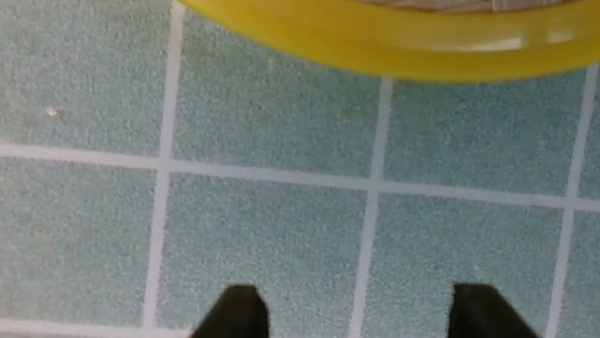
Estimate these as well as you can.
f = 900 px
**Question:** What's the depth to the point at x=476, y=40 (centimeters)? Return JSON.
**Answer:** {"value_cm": 17.5}

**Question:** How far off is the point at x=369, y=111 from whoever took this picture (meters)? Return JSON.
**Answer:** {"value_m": 0.197}

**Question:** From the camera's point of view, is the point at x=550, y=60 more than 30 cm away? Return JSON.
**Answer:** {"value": false}

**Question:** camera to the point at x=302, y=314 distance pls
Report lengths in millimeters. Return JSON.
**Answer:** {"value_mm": 206}

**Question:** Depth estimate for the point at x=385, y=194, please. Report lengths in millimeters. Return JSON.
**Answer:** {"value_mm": 201}

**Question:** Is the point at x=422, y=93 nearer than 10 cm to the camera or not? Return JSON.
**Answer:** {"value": false}

